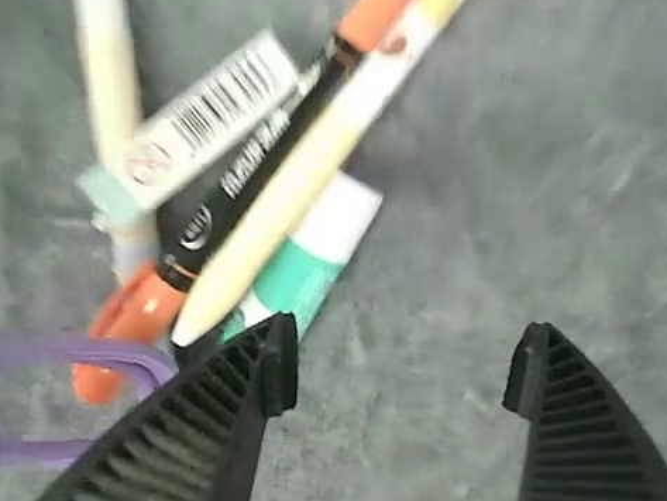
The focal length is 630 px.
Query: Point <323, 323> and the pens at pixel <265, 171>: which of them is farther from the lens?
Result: point <323, 323>
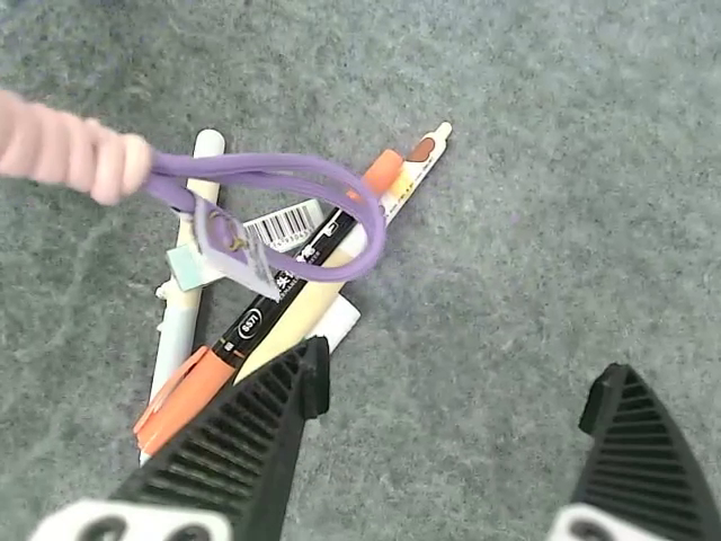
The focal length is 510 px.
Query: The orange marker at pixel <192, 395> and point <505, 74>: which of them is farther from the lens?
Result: point <505, 74>
